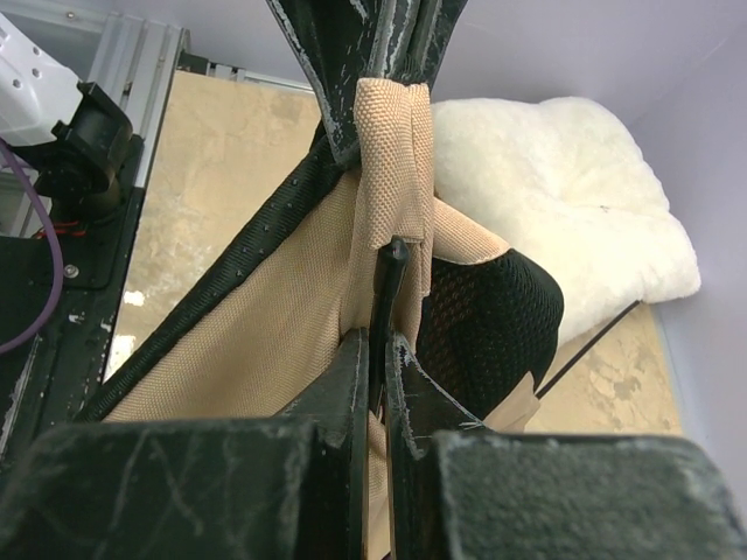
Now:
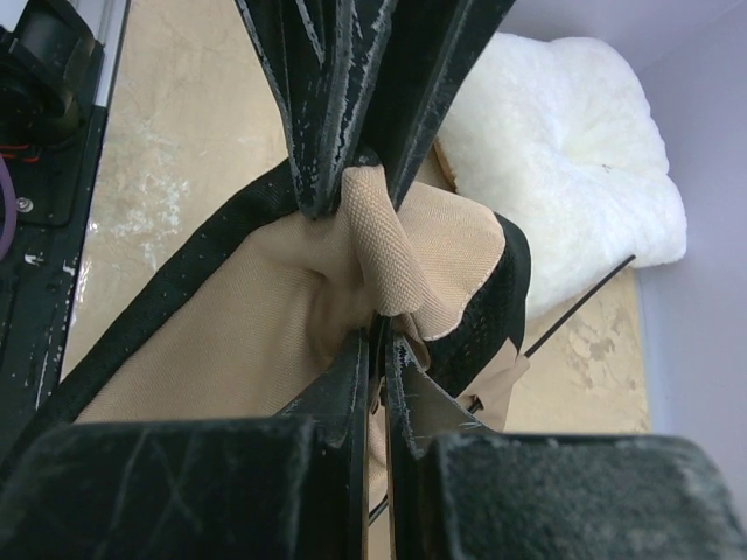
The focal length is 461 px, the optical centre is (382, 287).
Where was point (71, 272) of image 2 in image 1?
[108, 328]
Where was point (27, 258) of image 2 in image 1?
[71, 317]
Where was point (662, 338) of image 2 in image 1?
[692, 375]
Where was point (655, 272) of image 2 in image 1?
[675, 309]
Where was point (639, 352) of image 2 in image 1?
[668, 391]
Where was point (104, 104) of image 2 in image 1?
[142, 185]
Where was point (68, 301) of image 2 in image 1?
[104, 355]
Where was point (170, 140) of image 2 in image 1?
[197, 211]
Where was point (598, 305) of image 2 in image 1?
[617, 343]
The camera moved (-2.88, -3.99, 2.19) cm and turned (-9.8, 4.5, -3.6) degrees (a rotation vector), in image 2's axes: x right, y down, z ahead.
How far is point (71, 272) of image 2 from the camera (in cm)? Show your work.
In image 1: (108, 328)
Lens distortion: small
Without the rotation = (108, 328) rotated by (9.8, -4.5, 3.6) degrees = (56, 230)
Shift in y = 230 − 272 = -42 px
Pixels from centre = 230 − 287 = -57 px
Depth = (focal length × move down − pixels from centre × move ahead) / shift = (461 × (-3.99) − (-57) × 2.19) / (-42) = (-1839.39 − (-124.83)) / (-42) = -1714.56 / (-42) = 40.8 cm
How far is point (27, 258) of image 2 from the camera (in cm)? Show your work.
In image 1: (71, 317)
Lens distortion: small
Without the rotation = (71, 317) rotated by (9.8, -4.5, 3.6) degrees = (14, 215)
Shift in y = 215 − 258 = -43 px
Pixels from centre = 215 − 287 = -72 px
Depth = (focal length × move down − pixels from centre × move ahead) / shift = (461 × (-3.99) − (-72) × 2.19) / (-43) = (-1839.39 − (-157.68)) / (-43) = -1681.71 / (-43) = 39.1 cm
